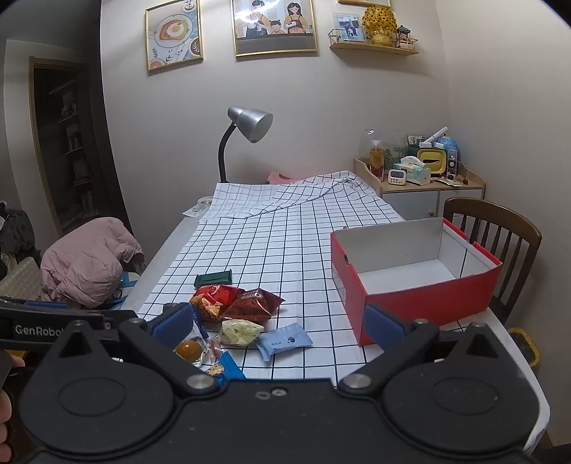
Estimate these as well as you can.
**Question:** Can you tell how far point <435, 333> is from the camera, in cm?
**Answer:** 7.6

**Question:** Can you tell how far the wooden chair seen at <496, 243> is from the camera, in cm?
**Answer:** 79.4

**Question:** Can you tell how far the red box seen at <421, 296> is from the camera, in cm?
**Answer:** 34.9

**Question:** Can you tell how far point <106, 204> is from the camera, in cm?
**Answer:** 249.2

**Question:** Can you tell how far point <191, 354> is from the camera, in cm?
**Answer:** 38.3

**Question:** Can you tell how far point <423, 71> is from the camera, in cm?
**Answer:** 105.4

